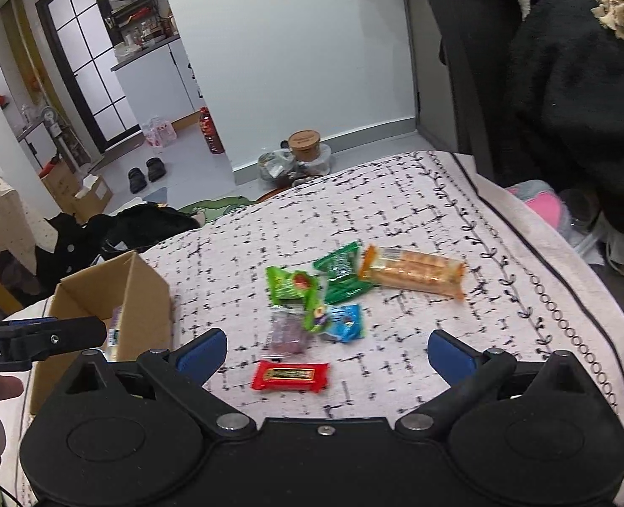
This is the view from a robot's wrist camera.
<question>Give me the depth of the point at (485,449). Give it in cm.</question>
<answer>Seen from the camera, the point at (485,449) lies at a depth of 4.2 cm.</answer>
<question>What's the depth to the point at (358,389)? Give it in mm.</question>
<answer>The point at (358,389) lies at roughly 260 mm from the camera.</answer>
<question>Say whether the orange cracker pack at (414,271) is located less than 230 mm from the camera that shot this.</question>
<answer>Nope.</answer>
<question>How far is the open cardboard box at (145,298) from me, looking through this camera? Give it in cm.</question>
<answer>Looking through the camera, the open cardboard box at (145,298) is about 31.9 cm away.</answer>
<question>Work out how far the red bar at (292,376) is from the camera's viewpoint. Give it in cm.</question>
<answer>Measured from the camera, the red bar at (292,376) is 26.7 cm away.</answer>
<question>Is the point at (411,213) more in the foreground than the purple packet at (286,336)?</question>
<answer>Nope.</answer>
